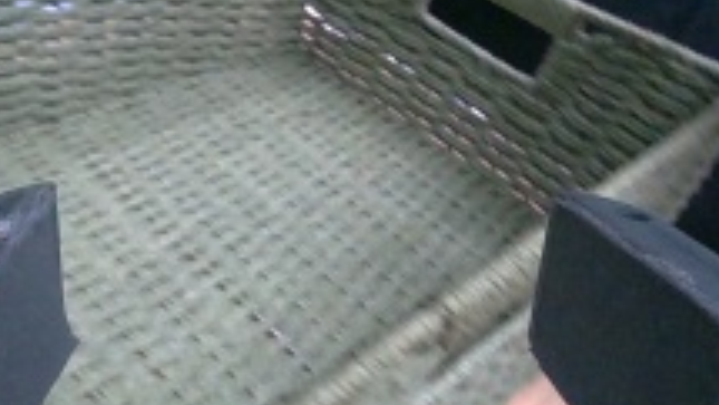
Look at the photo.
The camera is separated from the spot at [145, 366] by 279 mm.
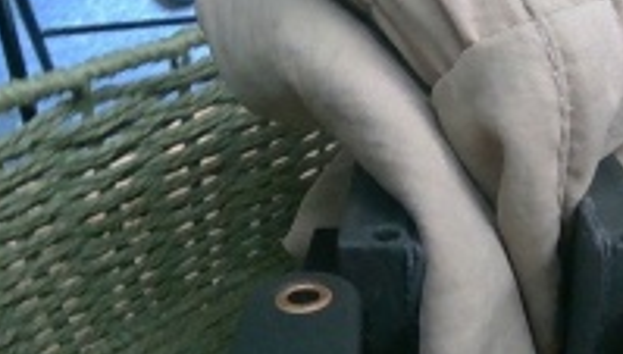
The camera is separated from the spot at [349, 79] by 87 mm.
